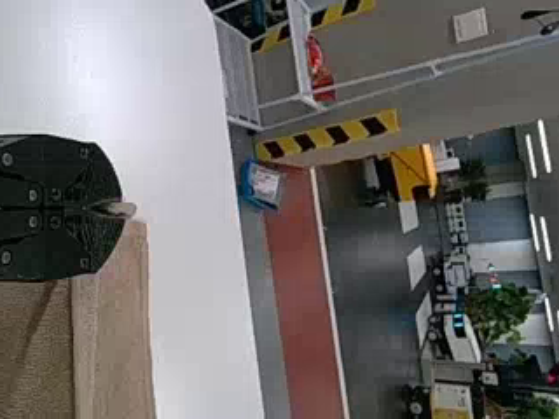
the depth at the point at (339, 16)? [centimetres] Roughly 198.6 cm from the viewpoint.
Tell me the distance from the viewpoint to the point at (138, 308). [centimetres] It's roughly 31.2 cm from the lens.
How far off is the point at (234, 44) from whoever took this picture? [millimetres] About 2052 mm from the camera.
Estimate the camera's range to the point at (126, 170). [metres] Its depth is about 0.328 m.
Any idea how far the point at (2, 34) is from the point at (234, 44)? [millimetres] ~1971 mm
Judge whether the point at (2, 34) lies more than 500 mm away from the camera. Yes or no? no
